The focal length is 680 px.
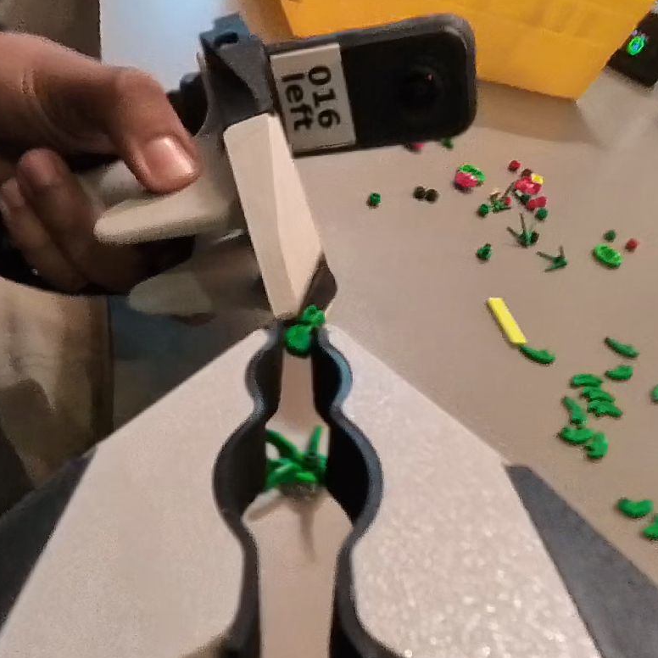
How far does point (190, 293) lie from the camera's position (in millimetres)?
204

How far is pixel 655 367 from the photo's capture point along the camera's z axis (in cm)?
37.8

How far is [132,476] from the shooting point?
0.09m

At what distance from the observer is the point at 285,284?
0.15m

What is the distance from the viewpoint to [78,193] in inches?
9.01

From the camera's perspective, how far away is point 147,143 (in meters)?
0.20
